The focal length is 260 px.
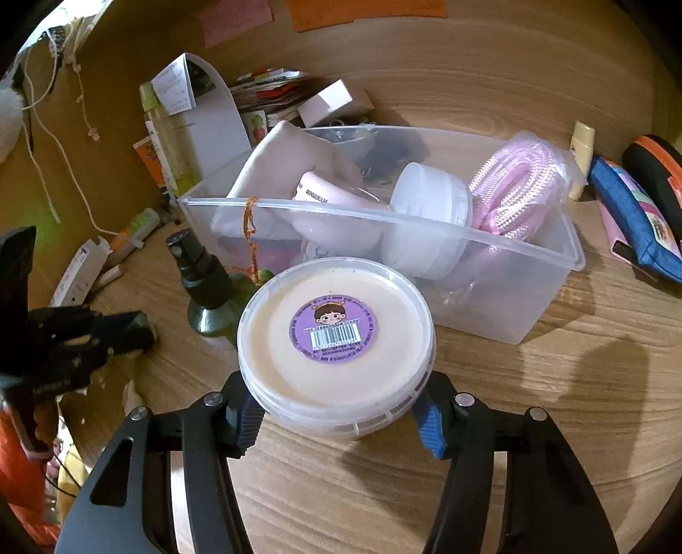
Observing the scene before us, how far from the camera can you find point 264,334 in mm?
89

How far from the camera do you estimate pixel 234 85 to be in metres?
0.29

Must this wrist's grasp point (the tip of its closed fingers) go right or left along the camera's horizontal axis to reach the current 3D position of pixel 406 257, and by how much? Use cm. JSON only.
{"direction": "right", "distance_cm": 3.2}

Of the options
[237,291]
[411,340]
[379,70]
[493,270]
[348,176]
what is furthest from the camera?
[379,70]

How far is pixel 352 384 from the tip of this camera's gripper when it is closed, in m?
0.06

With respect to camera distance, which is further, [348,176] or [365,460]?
[348,176]

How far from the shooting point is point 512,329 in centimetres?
12.3

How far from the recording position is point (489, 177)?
141 millimetres

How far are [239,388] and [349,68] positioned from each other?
1.247 ft

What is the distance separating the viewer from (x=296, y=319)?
0.303 feet

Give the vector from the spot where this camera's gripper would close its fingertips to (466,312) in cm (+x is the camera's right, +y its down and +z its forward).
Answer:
(7.1, -2.1, 0.3)

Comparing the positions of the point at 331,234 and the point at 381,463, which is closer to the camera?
the point at 381,463

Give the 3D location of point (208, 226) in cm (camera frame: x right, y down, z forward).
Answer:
(-9.9, -4.4, 18.4)

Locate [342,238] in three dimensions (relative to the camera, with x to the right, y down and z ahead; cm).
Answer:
(0.3, -2.3, 13.4)

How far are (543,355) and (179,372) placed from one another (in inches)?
9.56

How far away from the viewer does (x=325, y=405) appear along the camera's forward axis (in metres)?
0.07

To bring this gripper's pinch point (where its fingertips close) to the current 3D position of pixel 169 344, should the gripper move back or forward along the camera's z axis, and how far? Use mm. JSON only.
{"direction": "forward", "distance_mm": 47}

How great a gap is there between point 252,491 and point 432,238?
0.15 m

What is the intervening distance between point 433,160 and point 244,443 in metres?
0.26

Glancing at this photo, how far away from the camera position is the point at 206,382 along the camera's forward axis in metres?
0.15

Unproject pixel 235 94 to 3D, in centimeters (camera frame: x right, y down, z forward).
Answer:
(-12.2, -22.7, 24.0)

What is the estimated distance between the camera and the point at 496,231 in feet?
0.40

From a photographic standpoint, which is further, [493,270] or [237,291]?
[237,291]

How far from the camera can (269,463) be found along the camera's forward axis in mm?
111

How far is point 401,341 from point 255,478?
10.7 centimetres

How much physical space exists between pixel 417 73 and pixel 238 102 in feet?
0.74

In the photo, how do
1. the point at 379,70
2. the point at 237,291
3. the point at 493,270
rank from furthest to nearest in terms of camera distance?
1. the point at 379,70
2. the point at 237,291
3. the point at 493,270
